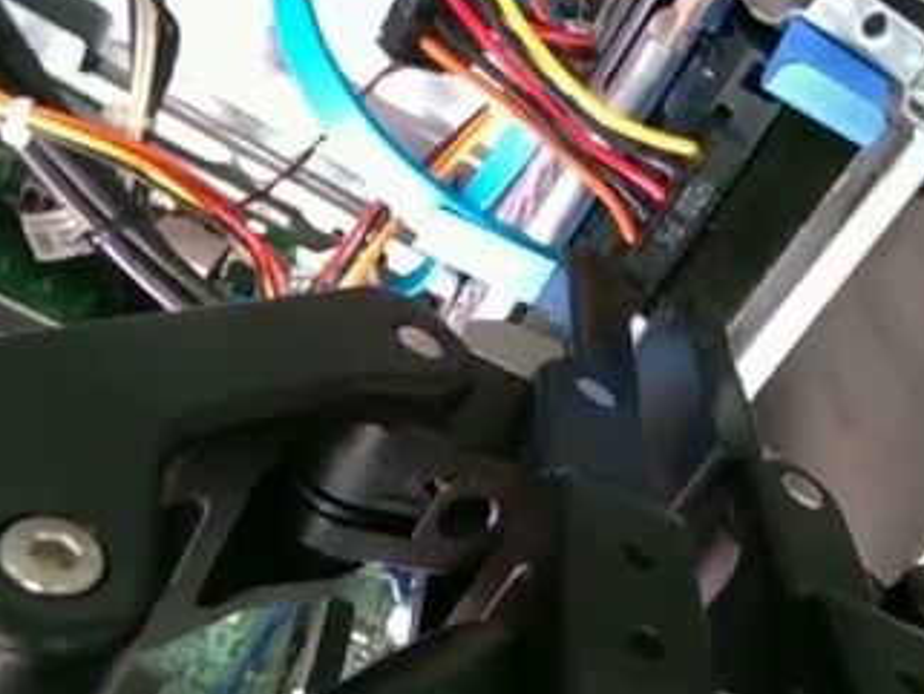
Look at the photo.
What's the z-distance of the blue plastic latch from the camera?
=> Approximately 14.9cm.
Work out how long the blue plastic latch is.
=> 1.7cm.
Measured side to side, is the blue plastic latch larger than 2.6cm?
=> No.
